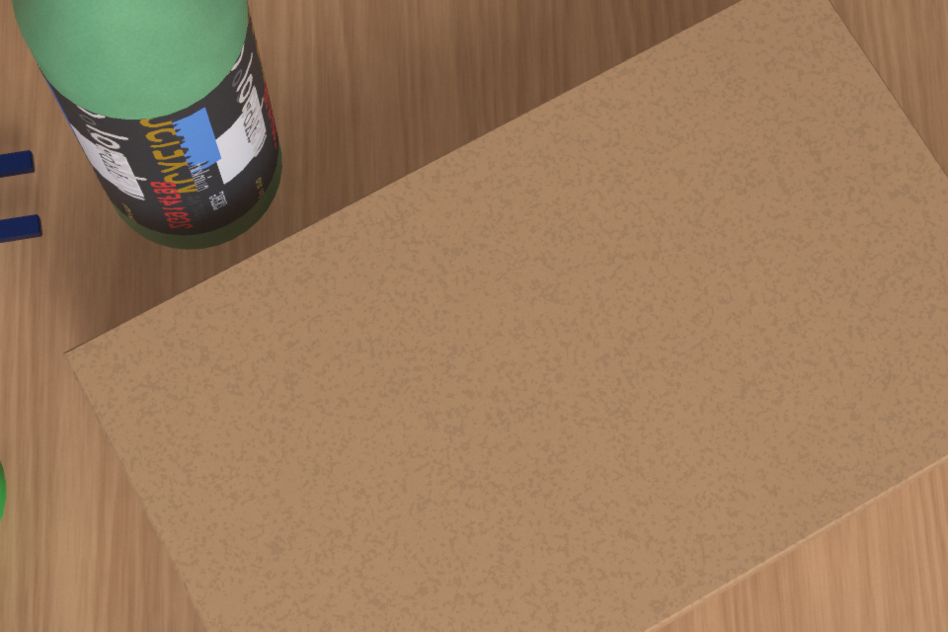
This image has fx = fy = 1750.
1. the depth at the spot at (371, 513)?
49.3 centimetres
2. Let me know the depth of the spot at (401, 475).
49.6 centimetres
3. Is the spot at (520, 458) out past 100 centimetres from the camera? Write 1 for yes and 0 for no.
0
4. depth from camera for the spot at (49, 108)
57.7 centimetres
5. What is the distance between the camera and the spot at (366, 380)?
50.4 centimetres
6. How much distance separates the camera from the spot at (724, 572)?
49.1 centimetres
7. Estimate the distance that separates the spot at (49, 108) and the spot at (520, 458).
20.4 centimetres
